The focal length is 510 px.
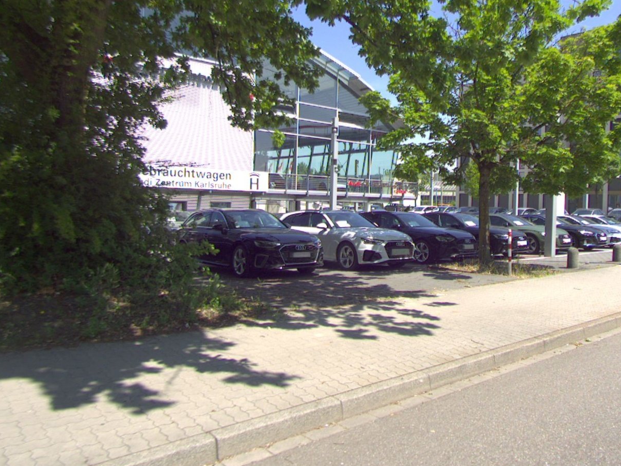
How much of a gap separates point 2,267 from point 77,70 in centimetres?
221

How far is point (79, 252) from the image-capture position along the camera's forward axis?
624 centimetres

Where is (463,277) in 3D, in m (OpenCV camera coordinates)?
(2.89, 0.81, 9.52)

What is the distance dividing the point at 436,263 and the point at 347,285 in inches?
157

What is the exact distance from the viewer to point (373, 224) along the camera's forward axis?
43.7 ft

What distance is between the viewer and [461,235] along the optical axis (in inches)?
528

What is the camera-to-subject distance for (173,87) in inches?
317

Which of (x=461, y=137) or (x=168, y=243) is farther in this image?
(x=461, y=137)

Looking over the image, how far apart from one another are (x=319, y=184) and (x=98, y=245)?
97.1 feet

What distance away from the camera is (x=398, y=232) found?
12.0m

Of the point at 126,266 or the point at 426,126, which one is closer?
the point at 126,266

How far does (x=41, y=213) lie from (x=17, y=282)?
74 cm

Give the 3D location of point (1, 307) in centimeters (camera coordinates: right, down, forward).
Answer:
(-302, 69, 525)

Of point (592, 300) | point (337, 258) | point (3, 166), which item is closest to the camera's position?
point (3, 166)

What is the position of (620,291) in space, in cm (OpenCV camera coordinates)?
(540, 98, 868)

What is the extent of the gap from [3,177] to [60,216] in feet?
2.66

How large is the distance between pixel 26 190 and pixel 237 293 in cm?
326

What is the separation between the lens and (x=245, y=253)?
404 inches

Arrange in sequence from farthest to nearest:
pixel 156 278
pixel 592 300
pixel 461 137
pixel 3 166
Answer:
pixel 461 137 > pixel 592 300 > pixel 156 278 > pixel 3 166

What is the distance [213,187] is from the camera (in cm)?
2580

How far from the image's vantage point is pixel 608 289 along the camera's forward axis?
884cm

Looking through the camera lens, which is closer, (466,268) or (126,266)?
(126,266)

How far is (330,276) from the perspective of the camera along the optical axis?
33.8 feet
